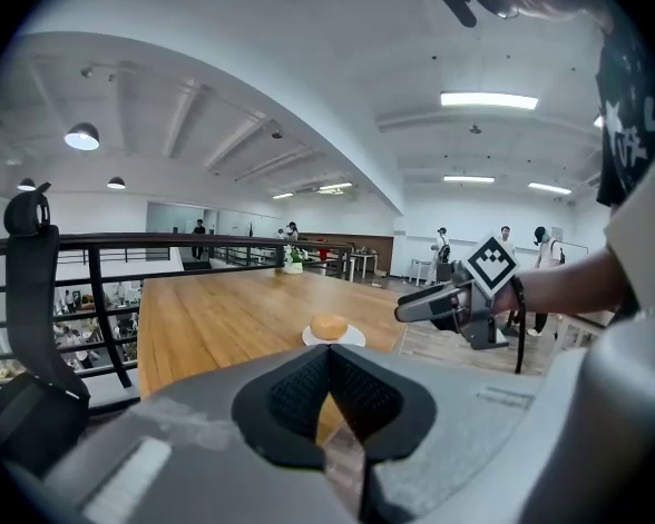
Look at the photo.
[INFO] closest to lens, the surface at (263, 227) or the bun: the bun
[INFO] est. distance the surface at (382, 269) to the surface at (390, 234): 4 ft
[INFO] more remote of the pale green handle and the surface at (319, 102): pale green handle not found
